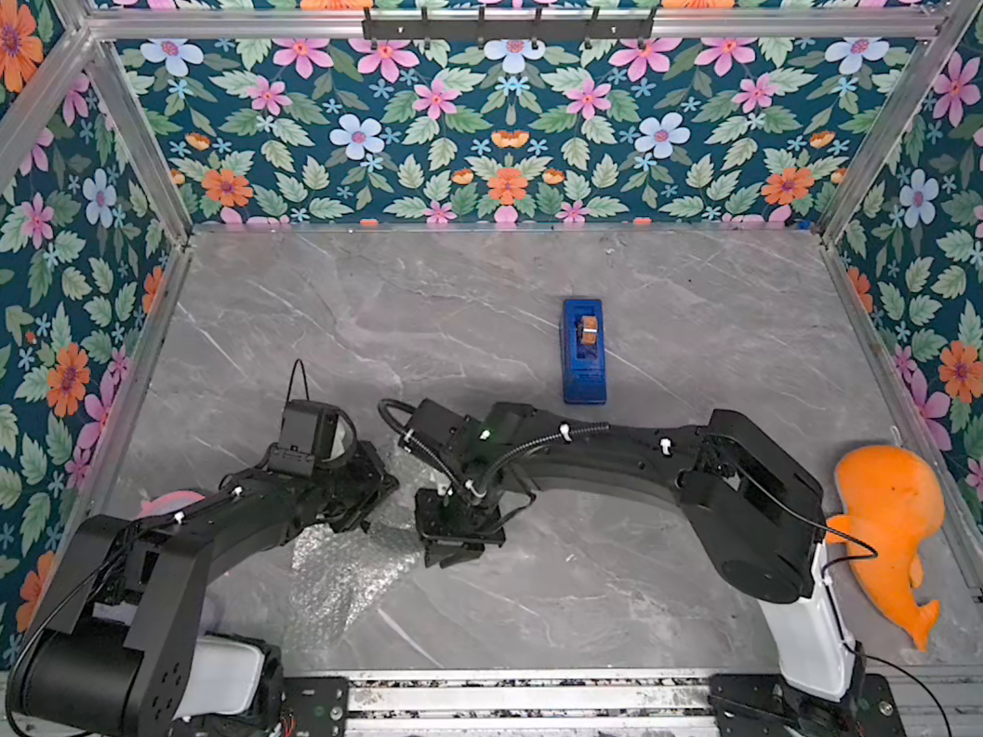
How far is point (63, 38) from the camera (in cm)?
92.1
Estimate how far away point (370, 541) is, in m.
0.850
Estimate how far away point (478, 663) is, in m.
0.790
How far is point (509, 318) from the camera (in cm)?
109.9
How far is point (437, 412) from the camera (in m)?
0.725
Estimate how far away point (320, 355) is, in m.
1.071
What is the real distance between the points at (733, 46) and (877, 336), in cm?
54.1
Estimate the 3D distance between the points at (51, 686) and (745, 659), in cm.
70.9
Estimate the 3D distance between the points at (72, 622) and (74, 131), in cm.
74.5
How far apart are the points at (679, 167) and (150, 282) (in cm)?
93.5
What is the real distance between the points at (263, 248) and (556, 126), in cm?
55.1
